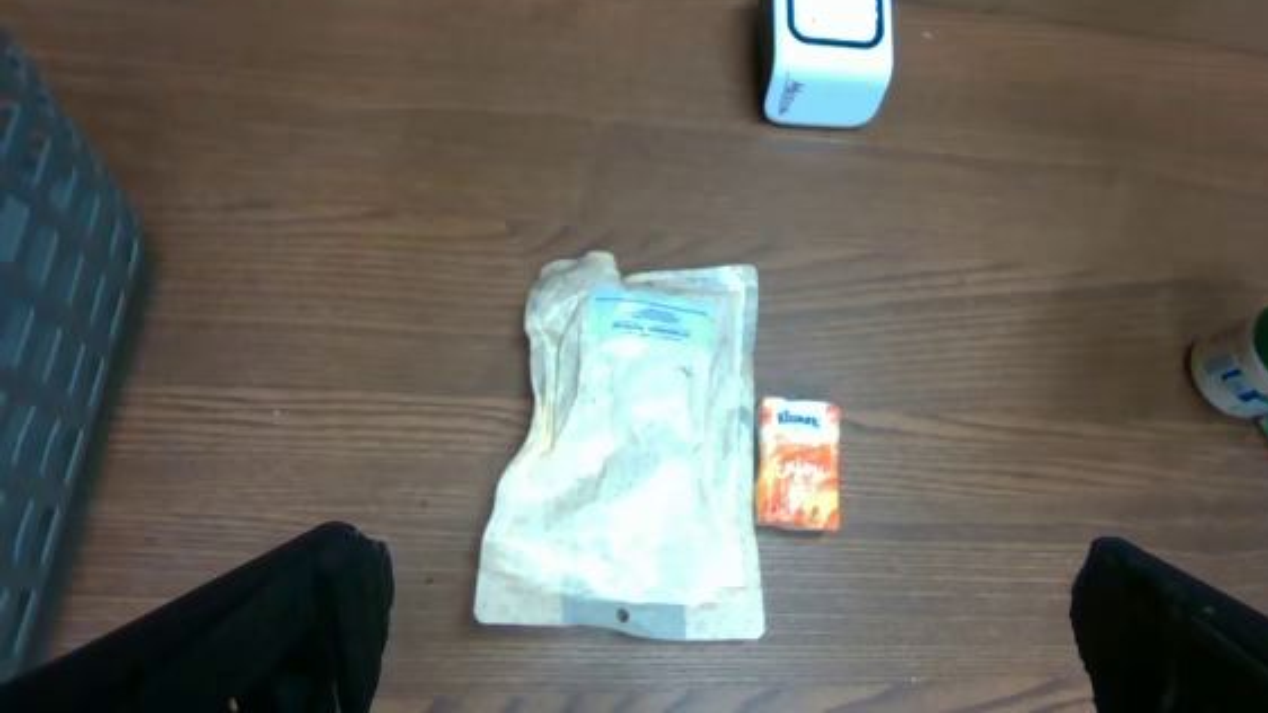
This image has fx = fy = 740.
Estimate the camera's range to the orange tissue pack at [799, 423].
=> about 0.444 metres
Depth of the pale pouch at [619, 544] from the viewer?
=> about 0.400 metres
How far should the jaws open to grab the orange tissue pack at [799, 423]?
=> about 0.048 metres
How long is the orange tissue pack at [799, 423] at its longest point?
=> about 0.075 metres
Give an estimate of the distance between the orange tissue pack at [799, 423] and the pale pouch at [619, 544].
=> about 0.127 metres
